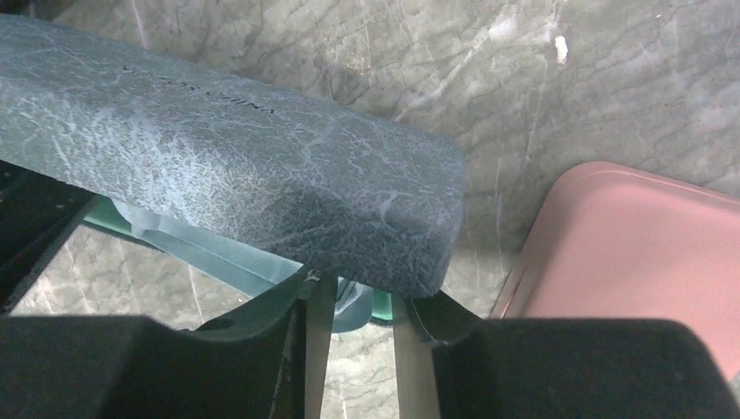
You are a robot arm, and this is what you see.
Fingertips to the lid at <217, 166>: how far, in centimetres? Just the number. 9.0
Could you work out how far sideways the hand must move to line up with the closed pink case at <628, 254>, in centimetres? right by 8.0
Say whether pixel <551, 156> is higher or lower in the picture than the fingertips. higher
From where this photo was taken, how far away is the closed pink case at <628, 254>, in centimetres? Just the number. 11.1
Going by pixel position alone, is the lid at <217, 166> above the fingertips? yes
